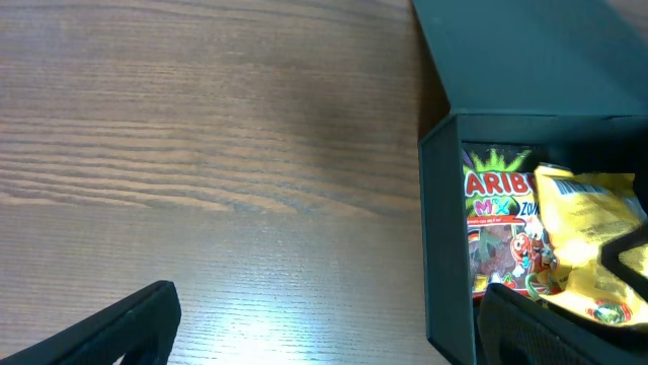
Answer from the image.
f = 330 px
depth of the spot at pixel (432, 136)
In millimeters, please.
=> About 274 millimeters
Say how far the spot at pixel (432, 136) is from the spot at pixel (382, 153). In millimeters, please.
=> About 54 millimeters
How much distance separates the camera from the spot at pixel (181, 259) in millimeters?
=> About 292 millimeters
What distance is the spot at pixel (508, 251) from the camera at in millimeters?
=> About 283 millimeters
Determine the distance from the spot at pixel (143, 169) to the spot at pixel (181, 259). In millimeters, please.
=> About 90 millimeters
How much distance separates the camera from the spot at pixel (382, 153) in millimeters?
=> About 313 millimeters
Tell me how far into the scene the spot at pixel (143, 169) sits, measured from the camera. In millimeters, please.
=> About 302 millimeters
